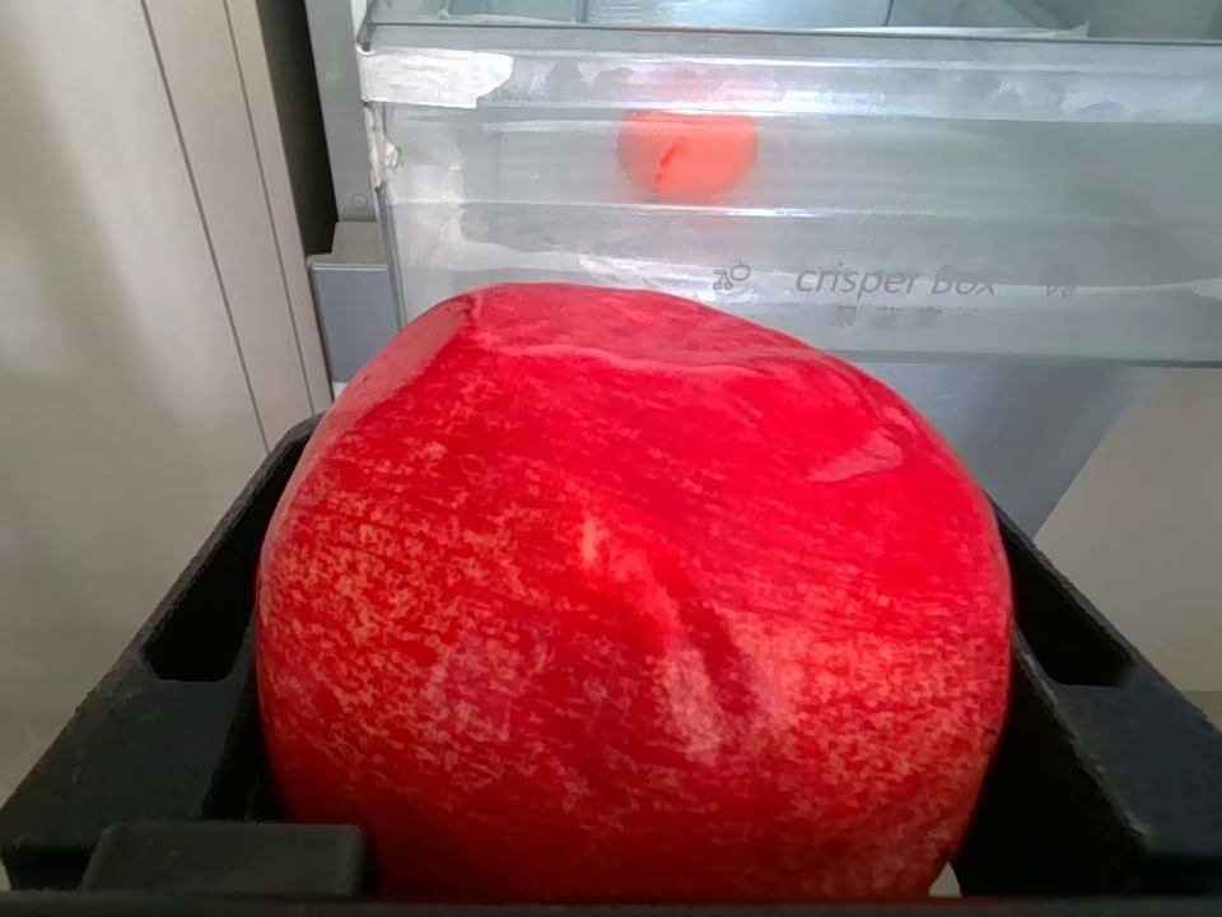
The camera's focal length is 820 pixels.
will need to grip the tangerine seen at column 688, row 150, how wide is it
0.033 m.
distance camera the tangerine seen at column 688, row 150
0.326 m.
